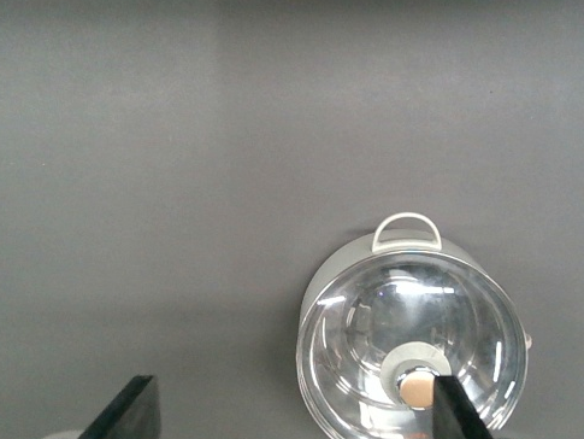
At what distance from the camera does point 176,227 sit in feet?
2.03

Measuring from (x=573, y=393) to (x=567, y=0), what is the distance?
503mm

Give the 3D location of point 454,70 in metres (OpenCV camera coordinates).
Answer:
(0.200, -0.182, 0.562)

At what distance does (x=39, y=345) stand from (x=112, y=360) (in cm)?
10.4

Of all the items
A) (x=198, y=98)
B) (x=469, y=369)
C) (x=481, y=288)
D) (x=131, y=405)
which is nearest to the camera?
(x=131, y=405)

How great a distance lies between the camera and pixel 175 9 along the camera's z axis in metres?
0.58

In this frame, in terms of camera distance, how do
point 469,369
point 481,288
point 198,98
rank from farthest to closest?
point 198,98 → point 469,369 → point 481,288

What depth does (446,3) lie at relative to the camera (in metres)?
0.55

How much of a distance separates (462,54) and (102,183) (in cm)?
48.3

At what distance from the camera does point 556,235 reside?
0.57 metres

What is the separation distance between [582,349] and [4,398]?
799mm

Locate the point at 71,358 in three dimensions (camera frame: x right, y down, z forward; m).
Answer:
(-0.304, 0.193, 0.655)

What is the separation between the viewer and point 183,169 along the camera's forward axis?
0.61 metres

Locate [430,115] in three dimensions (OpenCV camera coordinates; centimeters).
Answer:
(17.2, -12.9, 57.1)

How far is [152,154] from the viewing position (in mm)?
608

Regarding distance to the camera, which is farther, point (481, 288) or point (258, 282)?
point (258, 282)

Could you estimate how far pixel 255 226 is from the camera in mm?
608

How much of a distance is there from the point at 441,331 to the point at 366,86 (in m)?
0.32

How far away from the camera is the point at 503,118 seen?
1.849ft

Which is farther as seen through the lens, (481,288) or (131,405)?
(481,288)

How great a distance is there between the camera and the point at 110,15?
0.59 meters

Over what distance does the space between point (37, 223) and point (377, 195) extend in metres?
0.45

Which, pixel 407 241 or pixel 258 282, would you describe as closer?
pixel 407 241
